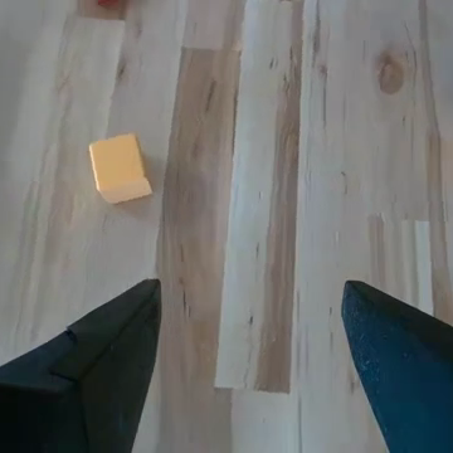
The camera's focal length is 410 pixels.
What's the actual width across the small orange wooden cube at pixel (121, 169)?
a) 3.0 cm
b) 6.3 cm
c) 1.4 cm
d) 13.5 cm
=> a) 3.0 cm
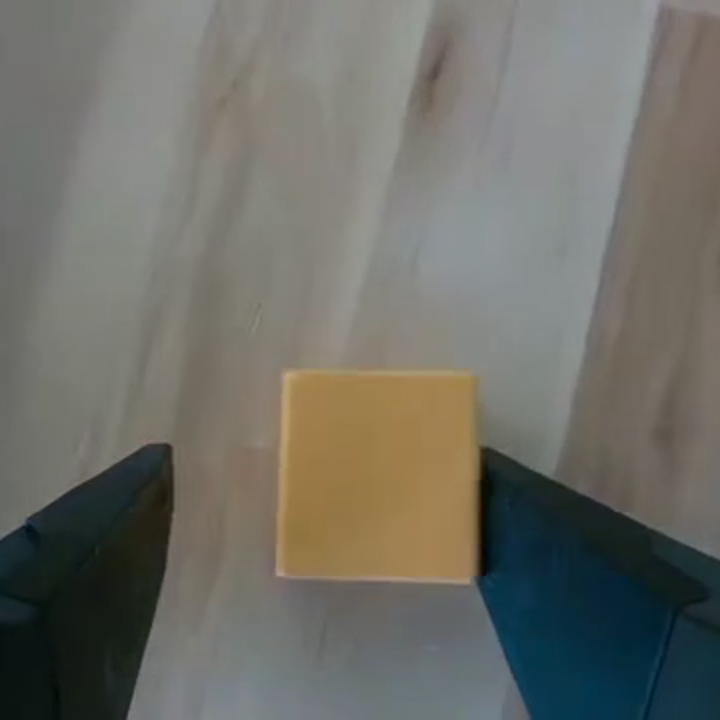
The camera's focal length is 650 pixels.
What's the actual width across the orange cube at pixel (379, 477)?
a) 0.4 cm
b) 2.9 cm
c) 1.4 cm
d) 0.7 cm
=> b) 2.9 cm
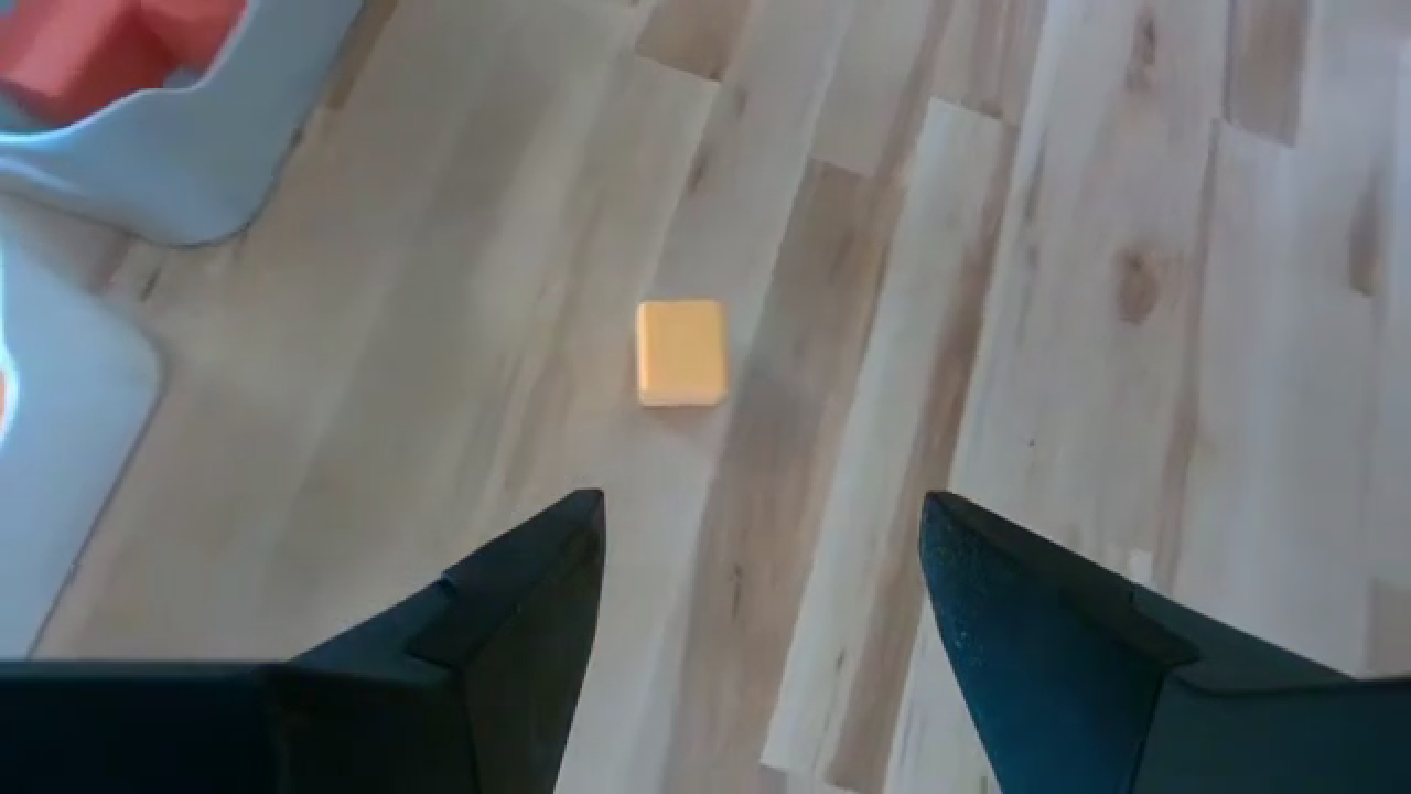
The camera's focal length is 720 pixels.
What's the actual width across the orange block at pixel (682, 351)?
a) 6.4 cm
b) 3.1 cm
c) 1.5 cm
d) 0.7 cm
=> b) 3.1 cm
